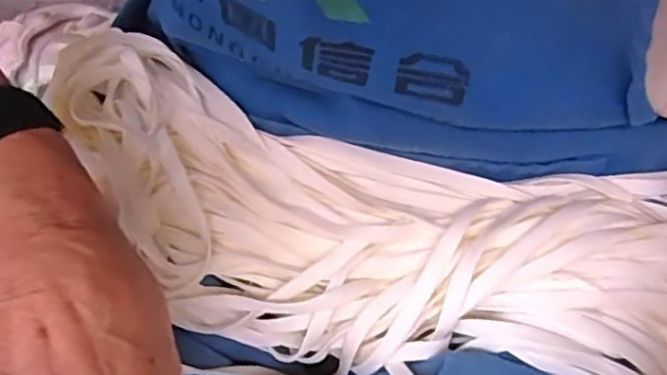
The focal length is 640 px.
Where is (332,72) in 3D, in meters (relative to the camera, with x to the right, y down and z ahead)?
(0.000, -0.049, 0.262)

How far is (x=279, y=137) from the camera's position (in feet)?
1.02

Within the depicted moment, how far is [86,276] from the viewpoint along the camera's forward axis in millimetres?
201

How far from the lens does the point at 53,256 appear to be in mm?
199

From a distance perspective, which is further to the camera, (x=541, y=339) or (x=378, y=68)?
(x=541, y=339)

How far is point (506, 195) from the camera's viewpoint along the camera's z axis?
0.31 metres

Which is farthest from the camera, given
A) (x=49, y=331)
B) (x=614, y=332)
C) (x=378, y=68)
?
(x=614, y=332)

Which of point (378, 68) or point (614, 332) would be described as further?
point (614, 332)

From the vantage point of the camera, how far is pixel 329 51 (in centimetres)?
25.5

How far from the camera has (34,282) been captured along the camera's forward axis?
196 mm

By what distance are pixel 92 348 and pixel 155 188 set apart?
113 millimetres

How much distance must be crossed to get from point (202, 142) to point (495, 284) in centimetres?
15.4

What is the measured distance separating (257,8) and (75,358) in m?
0.14

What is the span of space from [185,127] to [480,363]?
176 mm

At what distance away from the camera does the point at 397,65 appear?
0.844 ft

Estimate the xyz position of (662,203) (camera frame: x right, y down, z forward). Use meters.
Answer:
(0.164, 0.007, 0.313)

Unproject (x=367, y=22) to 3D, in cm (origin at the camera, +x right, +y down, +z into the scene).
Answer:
(1.4, -6.6, 24.7)

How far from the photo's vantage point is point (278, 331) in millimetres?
309

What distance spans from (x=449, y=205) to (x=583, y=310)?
0.248 feet

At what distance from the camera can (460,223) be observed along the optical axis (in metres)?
0.29

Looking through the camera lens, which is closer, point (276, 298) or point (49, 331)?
point (49, 331)

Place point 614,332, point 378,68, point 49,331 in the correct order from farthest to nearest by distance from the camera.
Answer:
point 614,332 → point 378,68 → point 49,331

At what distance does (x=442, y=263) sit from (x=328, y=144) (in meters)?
0.08
